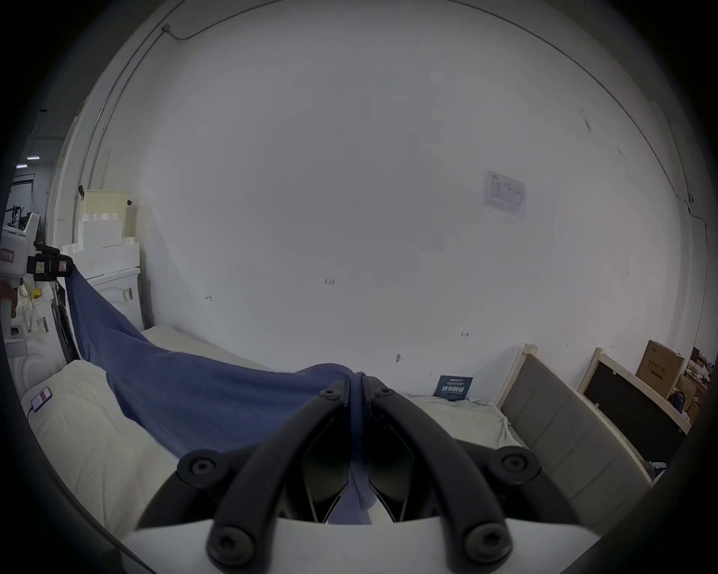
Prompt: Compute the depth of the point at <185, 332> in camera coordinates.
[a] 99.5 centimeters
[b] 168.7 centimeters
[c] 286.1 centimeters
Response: a

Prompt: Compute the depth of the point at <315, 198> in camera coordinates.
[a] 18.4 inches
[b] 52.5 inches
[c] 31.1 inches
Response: c

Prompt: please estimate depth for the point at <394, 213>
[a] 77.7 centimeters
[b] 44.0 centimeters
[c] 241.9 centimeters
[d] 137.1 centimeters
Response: a

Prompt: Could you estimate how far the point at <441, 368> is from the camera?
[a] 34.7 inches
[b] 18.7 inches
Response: a

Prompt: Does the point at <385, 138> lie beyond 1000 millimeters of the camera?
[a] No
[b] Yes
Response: a

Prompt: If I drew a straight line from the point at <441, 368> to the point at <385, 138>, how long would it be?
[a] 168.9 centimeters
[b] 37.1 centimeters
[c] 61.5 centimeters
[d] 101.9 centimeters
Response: d

